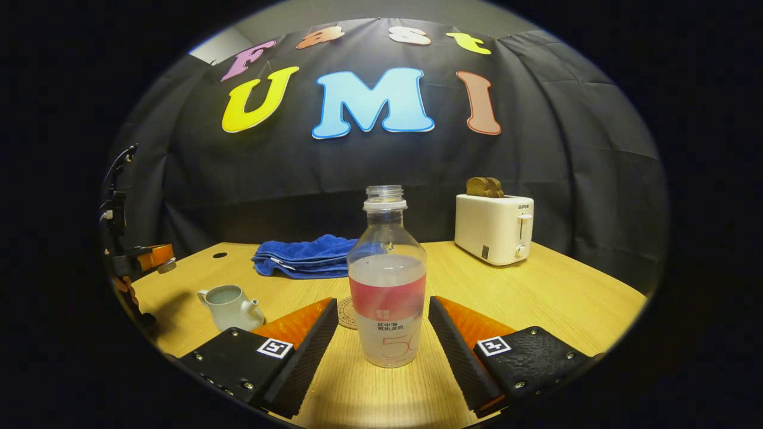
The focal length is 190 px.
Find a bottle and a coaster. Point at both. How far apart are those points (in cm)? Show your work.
Bottle: pixel (385, 257), depth ≈ 11.9 cm
Coaster: pixel (346, 308), depth ≈ 23.9 cm
Difference across the image ≈ 12.6 cm
Depth difference = 23.9 − 11.9 = 12.0 cm
Distance = √(difference across the image² + depth difference²) = √(12.6² + 12.0²) = 17.4 cm
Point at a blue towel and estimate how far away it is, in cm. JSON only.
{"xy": [308, 260], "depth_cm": 35.9}
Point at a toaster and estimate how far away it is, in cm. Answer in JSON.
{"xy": [493, 219], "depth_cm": 34.6}
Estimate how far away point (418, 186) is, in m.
0.534
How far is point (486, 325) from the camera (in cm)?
8.8
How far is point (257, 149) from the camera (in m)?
0.510
